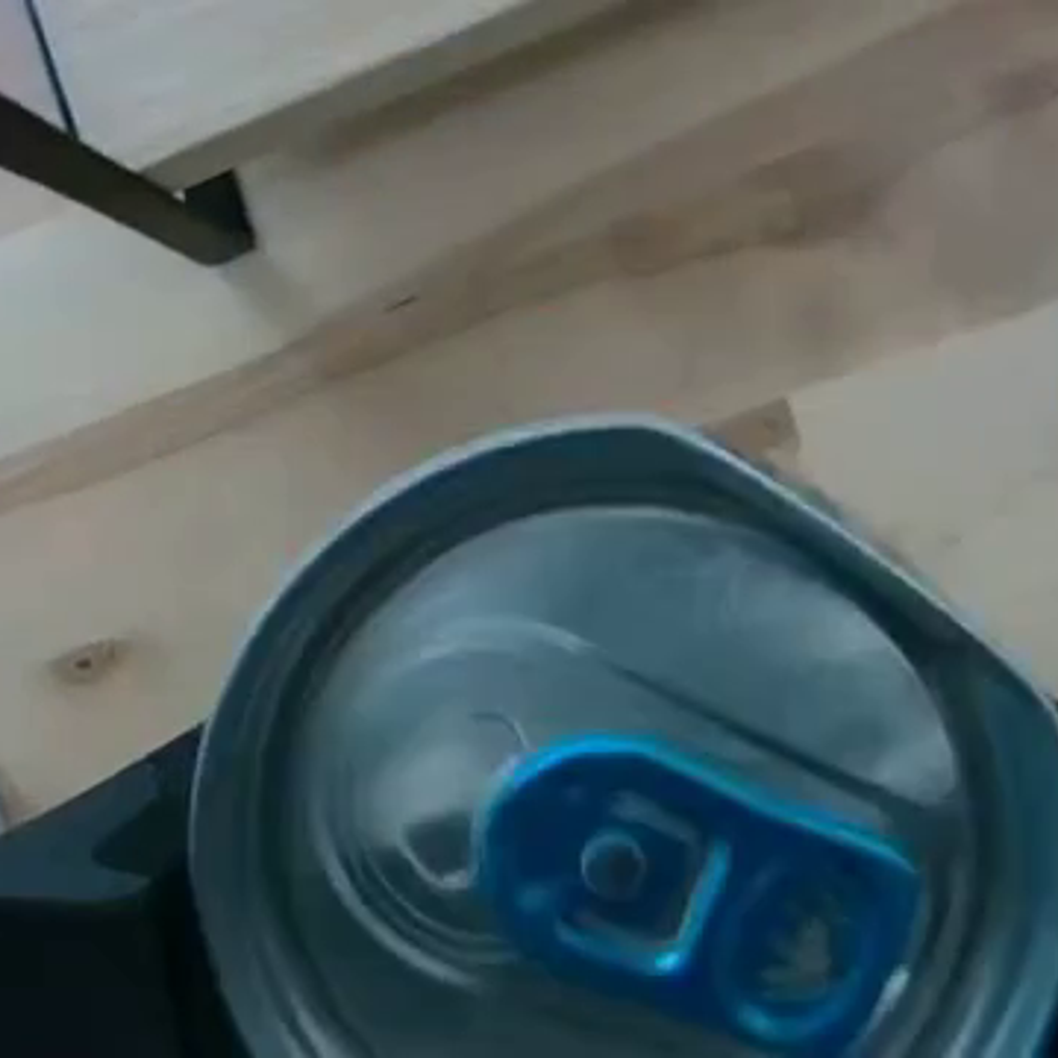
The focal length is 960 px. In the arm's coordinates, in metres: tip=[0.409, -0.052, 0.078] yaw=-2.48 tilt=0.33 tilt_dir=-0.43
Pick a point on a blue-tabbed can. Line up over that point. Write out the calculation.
Blue-tabbed can: at (636, 809)
Going straight down, the gripper lands at: (648, 685)
Gap right in the picture ≈ 0.002 m
Gap up in the picture ≈ 0.002 m
Picture right, in the arm's axes = (cos(yaw), sin(yaw)) = (cos(-2.48), sin(-2.48)) = (-0.789, -0.614)
Picture up, in the arm's axes = (-sin(yaw), cos(yaw)) = (0.614, -0.789)
Move = gap right × picture right + gap up × picture up = 0.002 × (-0.789, -0.614) + 0.002 × (0.614, -0.789) = (0.000, -0.003) m
Target = tip + move = (0.409, -0.052) + (0.000, -0.003) = (0.409, -0.055) m
Distance to move = √(0.000² + (-0.003)²) = 0.003 m
Lined up before moving (within 0.02 m)? 0.003 < 0.02, so yes
